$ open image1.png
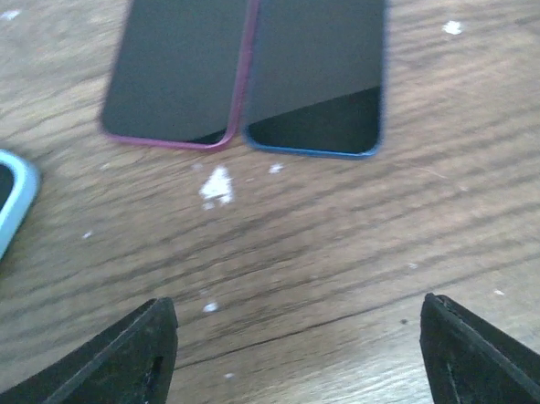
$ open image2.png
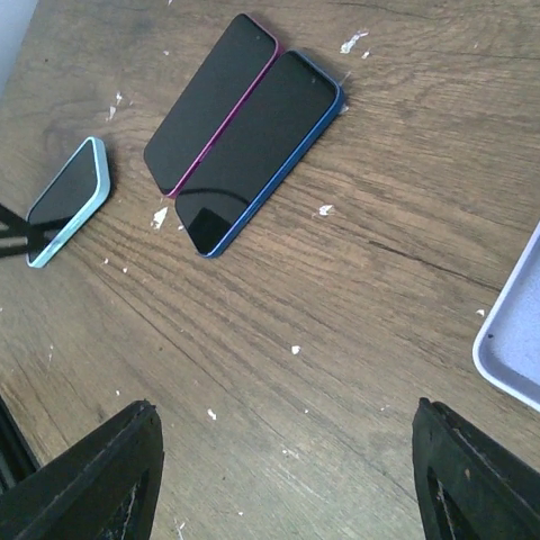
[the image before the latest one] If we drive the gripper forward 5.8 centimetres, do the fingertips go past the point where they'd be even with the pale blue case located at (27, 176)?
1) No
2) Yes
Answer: 1
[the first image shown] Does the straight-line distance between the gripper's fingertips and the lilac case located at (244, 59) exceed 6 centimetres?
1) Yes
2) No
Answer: 1
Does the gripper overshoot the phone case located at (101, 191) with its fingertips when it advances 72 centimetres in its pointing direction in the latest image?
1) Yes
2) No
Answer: 1
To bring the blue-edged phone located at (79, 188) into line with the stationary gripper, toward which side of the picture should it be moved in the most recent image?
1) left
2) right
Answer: 2
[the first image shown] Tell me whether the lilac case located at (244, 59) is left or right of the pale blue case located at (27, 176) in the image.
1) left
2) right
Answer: 2
